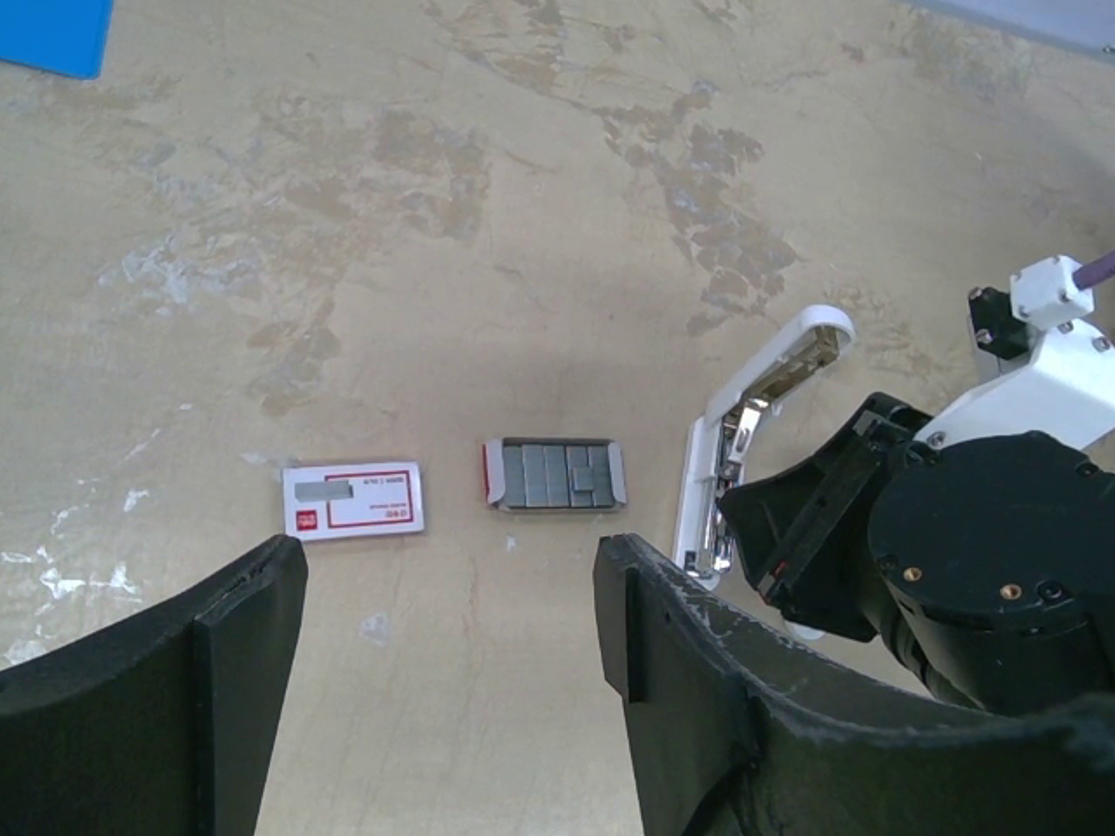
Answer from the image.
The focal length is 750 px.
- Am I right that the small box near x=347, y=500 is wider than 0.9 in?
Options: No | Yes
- Yes
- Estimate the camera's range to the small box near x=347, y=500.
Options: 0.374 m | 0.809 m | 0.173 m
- 0.374 m
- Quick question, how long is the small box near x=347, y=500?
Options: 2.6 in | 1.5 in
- 2.6 in
